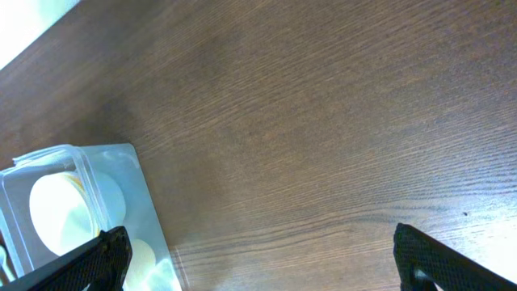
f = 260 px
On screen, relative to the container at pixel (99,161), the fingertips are lower.
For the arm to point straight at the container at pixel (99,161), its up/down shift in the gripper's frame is 0.082 m down.
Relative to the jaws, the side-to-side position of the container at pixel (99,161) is 0.195 m to the left.
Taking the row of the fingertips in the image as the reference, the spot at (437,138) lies above it.
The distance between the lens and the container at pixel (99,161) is 0.323 m.
